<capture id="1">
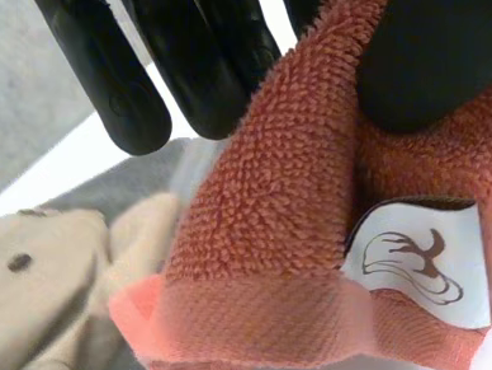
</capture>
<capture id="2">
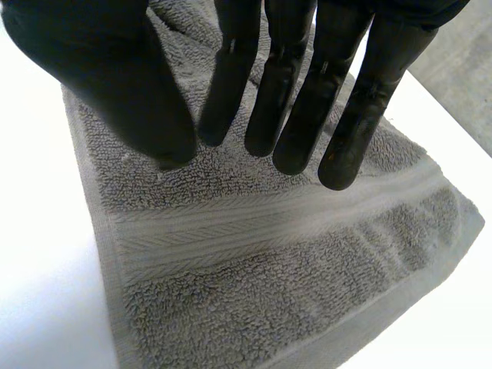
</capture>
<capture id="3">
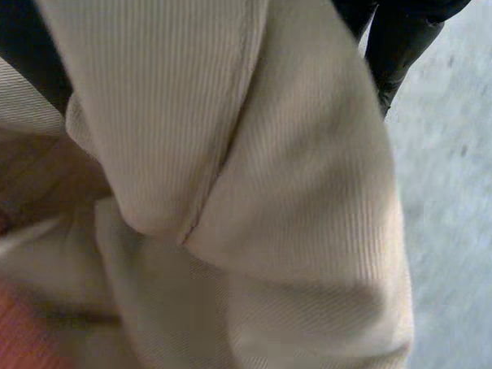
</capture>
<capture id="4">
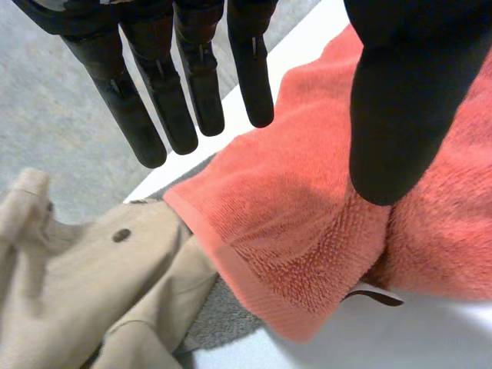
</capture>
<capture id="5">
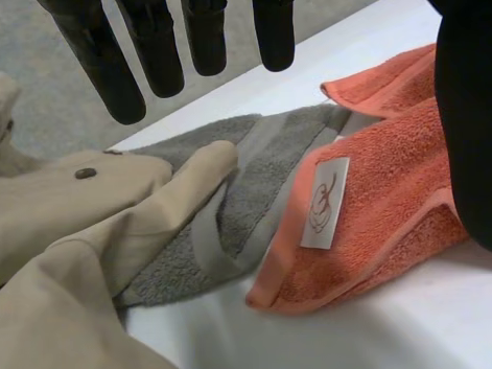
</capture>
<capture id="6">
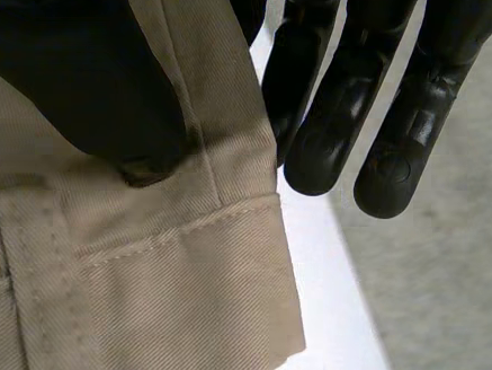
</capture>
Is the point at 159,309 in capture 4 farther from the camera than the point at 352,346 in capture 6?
No.
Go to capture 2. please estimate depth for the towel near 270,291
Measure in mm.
165
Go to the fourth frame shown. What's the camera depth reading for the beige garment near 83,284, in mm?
207
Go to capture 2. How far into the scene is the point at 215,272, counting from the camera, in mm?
157
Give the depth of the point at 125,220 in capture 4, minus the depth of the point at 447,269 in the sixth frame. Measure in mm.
-202
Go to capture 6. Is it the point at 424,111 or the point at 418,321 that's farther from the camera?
point at 418,321
